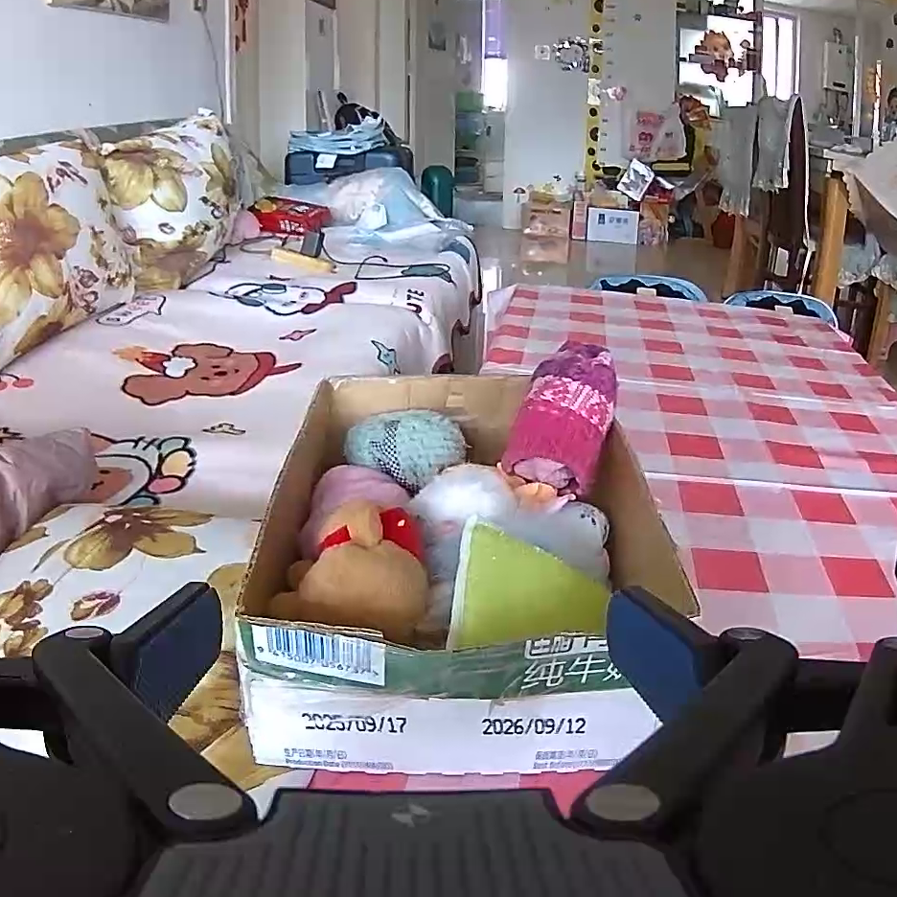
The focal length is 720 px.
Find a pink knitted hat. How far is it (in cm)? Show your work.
Pixel: (568, 415)
Edge pixels: (522, 402), (608, 432)
Span in the image = √((608 − 522)² + (432 − 402)²) = 91 px
Actual span ≈ 5.7 cm
Distance = focal length × actual span ÷ span in the image = 720 × 5.7 ÷ 91 = 45.1 cm
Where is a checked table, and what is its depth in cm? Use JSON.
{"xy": [774, 429], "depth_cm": 68.8}
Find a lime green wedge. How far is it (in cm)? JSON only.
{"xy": [525, 592], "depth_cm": 33.7}
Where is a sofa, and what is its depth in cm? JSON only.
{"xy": [228, 381], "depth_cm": 104.1}
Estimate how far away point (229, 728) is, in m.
0.338
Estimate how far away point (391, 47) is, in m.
3.997
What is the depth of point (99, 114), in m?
1.551
